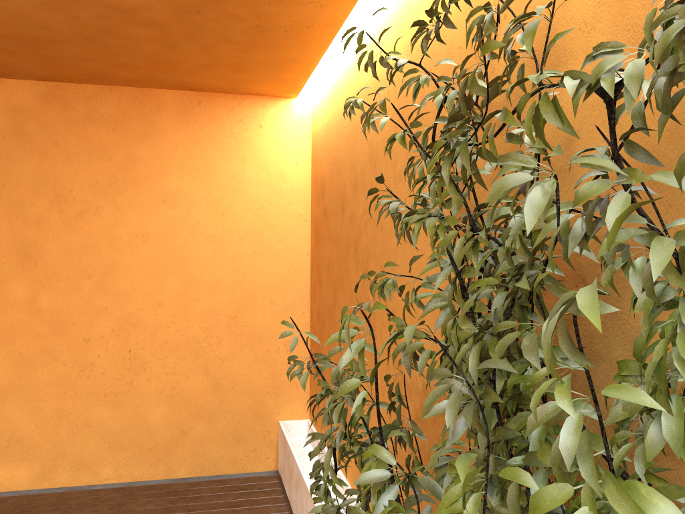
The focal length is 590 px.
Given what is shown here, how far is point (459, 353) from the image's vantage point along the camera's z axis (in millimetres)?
1066

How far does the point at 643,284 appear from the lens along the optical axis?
880 mm

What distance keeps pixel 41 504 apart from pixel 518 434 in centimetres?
415

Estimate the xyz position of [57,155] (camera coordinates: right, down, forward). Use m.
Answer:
(-2.10, -0.75, 4.37)

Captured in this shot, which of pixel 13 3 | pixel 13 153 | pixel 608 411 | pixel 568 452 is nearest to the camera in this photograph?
pixel 568 452

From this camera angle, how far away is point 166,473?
459 cm

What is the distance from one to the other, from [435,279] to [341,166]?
212 cm

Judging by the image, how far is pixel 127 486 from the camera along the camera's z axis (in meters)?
4.41

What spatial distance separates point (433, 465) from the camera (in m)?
1.50

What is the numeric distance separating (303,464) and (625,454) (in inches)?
141

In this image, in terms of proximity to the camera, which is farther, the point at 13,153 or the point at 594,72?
the point at 13,153

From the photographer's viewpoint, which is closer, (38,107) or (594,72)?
(594,72)

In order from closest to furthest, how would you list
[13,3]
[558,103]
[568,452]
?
[568,452], [558,103], [13,3]

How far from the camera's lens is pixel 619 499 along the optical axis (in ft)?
2.07

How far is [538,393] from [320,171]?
385 cm

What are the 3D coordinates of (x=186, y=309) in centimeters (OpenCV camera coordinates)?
(-121, 41, 460)

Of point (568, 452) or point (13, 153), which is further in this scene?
point (13, 153)

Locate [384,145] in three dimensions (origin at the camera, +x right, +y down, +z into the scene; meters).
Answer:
(0.20, -0.54, 2.87)

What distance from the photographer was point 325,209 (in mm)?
4243

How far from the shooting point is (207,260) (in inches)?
182

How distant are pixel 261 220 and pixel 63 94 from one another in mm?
1715

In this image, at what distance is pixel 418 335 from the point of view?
146 cm

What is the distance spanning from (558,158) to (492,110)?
0.40 metres
